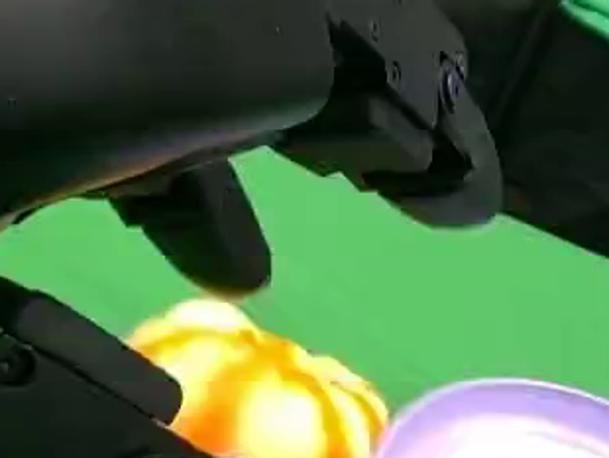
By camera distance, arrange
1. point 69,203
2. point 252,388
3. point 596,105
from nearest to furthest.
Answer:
1. point 252,388
2. point 69,203
3. point 596,105

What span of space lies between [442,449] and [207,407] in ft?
0.362

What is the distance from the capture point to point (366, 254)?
0.469 meters

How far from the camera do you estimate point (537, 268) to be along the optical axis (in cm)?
51.5

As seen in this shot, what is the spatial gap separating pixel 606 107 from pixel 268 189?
518 millimetres

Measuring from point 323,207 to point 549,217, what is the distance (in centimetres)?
50.7

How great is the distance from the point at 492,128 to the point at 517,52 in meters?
0.096

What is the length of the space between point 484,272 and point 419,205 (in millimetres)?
348

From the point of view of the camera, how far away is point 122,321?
359mm

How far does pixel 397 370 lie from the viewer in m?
0.377

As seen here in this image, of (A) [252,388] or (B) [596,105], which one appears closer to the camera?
(A) [252,388]

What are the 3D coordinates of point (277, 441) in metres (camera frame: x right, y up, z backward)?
(-0.009, -0.075, -0.268)

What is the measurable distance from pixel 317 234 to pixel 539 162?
1.713 feet

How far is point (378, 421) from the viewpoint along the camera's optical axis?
0.310 metres

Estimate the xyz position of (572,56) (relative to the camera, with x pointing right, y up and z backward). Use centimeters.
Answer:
(29.7, 19.1, -86.8)

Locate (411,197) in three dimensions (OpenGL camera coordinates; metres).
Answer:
(0.021, 0.006, -0.154)

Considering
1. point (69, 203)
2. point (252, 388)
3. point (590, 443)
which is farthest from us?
point (69, 203)

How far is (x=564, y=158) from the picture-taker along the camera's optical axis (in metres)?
0.902

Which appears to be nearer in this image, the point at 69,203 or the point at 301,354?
the point at 301,354

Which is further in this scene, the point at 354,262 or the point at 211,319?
the point at 354,262

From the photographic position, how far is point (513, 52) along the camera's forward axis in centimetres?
88.7

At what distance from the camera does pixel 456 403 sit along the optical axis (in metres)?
0.336

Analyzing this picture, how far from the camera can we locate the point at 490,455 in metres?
0.328
